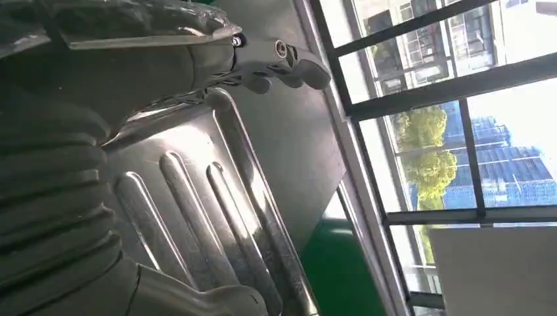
(1) Please report the distance between the lens and the spot at column 234, row 126.
Solution: 28.8 cm
(2) Could you tell me how far apart the spot at column 230, row 136 and the spot at column 238, row 155 really are?
Solution: 2.0 cm
(3) In this picture, how far from the camera is the spot at column 238, row 155?
Solution: 29.1 cm
(4) Distance of the spot at column 230, row 136 from the lens?
Solution: 28.7 cm
